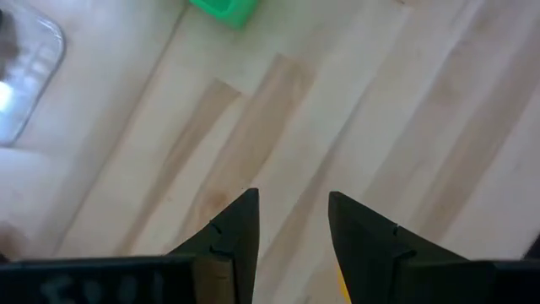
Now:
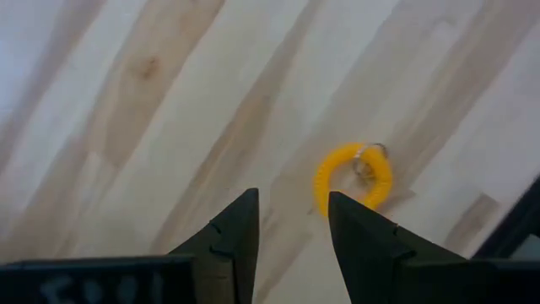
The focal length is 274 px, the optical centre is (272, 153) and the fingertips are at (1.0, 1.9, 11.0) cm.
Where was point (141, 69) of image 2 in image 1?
[215, 199]
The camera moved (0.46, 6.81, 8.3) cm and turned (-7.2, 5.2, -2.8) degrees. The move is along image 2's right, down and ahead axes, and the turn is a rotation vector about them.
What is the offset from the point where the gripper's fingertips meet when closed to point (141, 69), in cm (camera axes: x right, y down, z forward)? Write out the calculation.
In image 1: (215, 199)
Lens distortion: small
Without the rotation = (215, 199) rotated by (7.2, -5.2, 2.8) degrees = (188, 161)
Parallax in y = 161 - 69 = 92 px
Pixels from centre = 161 - 153 = 8 px
Depth = (focal length * move down - pixels from centre * move ahead) / parallax = (274 * 6.81 - 8 * 8.3) / 92 = (1865.94 - 66.4) / 92 = 1799.54 / 92 = 19.6 cm
Right of the camera = (x - centre x) * depth / focal length = (141 - 272) * 19.6 / 274 = -9.4 cm
Down from the camera = (y - centre y) * depth / focal length = (69 - 153) * 19.6 / 274 = -6.0 cm
From the fingertips = (right, down, depth) - fingertips = (-9.4, -6.0, 19.6) - (1.0, 1.9, 11.0) = (-10.4, -7.9, 8.6) cm
Would closing now pinch that exact spot? no
